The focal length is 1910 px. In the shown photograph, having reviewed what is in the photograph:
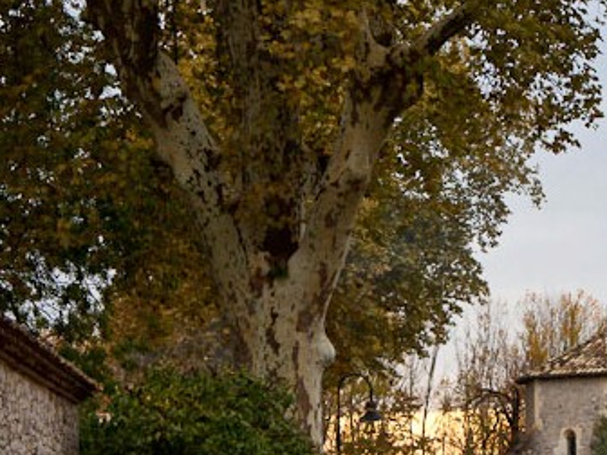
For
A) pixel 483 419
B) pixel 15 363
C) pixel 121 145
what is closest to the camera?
pixel 15 363

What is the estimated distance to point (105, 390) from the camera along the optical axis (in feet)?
77.6

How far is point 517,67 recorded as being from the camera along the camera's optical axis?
26.1m

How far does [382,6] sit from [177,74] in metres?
3.43

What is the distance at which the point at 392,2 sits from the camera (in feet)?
84.1

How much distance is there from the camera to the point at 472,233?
4135cm

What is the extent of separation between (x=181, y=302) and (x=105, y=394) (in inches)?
304

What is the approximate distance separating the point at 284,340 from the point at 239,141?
9.35ft

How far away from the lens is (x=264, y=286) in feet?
87.9

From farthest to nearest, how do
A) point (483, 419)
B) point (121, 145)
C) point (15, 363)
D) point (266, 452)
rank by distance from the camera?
point (483, 419), point (121, 145), point (266, 452), point (15, 363)

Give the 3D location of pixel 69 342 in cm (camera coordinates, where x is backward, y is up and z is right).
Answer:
(-2980, -178, -360)

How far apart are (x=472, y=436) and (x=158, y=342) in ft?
132

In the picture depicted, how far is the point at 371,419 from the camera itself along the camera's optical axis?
38.3 m

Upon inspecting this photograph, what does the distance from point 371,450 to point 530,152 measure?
31.5 ft

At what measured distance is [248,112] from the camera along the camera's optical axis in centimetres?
2675

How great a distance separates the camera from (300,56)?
23.6 m

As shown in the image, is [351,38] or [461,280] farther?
[461,280]

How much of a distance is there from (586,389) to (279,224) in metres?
40.6

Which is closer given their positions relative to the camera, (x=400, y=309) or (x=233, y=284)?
(x=233, y=284)

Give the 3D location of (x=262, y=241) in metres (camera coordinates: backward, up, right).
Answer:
(-26.66, -0.19, -0.56)

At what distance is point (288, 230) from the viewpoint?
2666 cm

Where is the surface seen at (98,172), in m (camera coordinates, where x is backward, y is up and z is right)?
(-27.11, 0.76, -2.85)

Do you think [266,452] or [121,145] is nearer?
[266,452]
